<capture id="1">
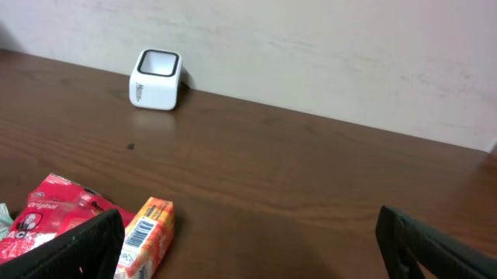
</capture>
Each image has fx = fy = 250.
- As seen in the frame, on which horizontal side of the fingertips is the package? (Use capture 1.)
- left
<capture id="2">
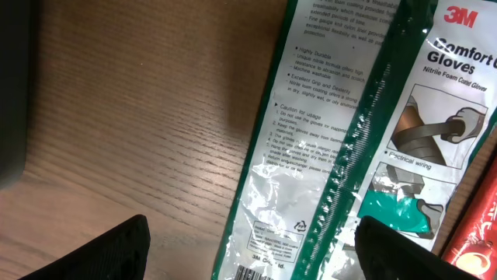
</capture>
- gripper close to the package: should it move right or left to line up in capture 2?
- right
